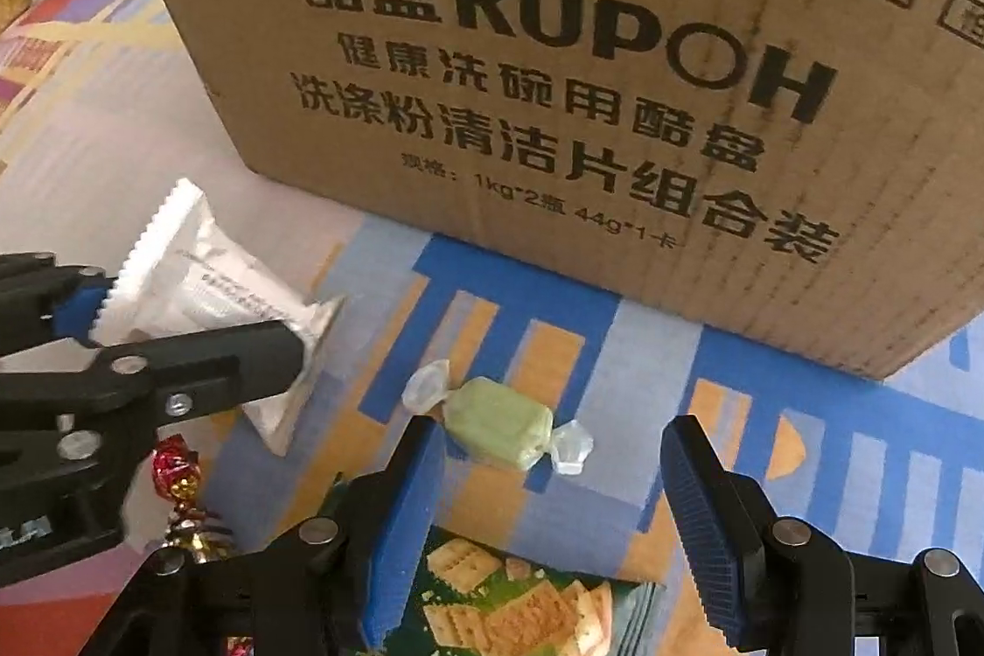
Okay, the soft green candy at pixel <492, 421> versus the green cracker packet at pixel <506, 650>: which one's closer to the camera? the green cracker packet
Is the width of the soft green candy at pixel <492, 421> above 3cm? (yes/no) no
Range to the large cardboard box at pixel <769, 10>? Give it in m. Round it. 0.06m
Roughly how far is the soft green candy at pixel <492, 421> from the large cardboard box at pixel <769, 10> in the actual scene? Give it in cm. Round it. 10cm
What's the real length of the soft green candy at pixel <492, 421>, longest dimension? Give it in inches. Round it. 1in
